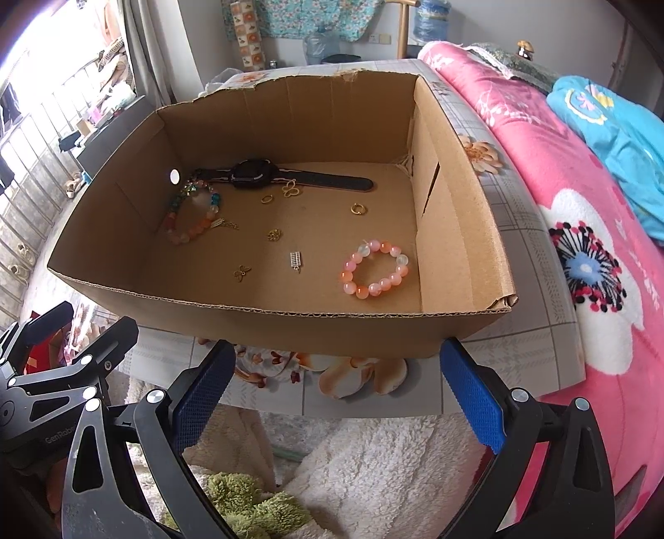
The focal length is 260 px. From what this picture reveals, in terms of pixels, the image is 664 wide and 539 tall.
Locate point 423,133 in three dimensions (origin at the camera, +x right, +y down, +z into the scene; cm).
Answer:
(7.1, -11.8, 18.4)

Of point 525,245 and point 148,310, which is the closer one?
point 148,310

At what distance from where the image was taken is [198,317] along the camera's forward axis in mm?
101

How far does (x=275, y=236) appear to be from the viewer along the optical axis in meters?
0.214

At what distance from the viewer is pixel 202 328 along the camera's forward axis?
0.122 meters

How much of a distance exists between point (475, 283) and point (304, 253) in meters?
0.140

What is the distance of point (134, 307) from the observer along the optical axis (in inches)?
4.28

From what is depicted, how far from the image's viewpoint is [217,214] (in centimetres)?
22.8

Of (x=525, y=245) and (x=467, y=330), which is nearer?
(x=467, y=330)

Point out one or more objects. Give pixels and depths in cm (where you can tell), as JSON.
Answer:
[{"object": "multicolour bracelet", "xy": [191, 216]}, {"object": "fluffy white rug", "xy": [373, 464], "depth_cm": 17.2}, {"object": "watch", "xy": [257, 176], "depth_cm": 23.8}, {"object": "pink flowered bed", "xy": [581, 248]}, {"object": "box", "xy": [290, 327], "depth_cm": 9.5}, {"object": "ring", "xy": [357, 208]}]

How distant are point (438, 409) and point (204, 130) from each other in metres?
0.338

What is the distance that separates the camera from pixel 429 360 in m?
0.159

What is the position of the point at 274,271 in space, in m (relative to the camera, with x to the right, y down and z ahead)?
(-0.052, -0.002, 0.198)

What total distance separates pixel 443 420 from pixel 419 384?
5.3 centimetres

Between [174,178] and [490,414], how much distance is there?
13.55 inches

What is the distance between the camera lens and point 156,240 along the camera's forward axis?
21.7 centimetres

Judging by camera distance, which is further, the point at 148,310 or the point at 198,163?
the point at 198,163

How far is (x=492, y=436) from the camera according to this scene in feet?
0.182
